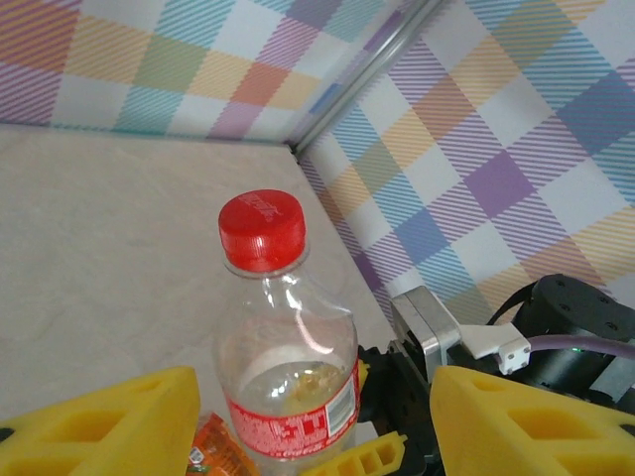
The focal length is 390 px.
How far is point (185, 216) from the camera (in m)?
0.591
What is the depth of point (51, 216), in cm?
46.3
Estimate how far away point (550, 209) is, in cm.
63.1
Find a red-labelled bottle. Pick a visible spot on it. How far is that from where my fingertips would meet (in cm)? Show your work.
Where the fingertips would meet: pixel (315, 386), depth ≈ 9.3 cm
Red-labelled bottle: pixel (285, 346), depth ≈ 15.1 cm
Forward = object depth - fingertip depth = 15.1 - 9.3 = 5.8 cm
Right of the fingertips ≈ -1.1 cm
Down from the fingertips ≈ 0.6 cm
Total distance = √(forward² + right² + down²) = √(5.8² + (-1.1)² + 0.6²) = 5.9 cm
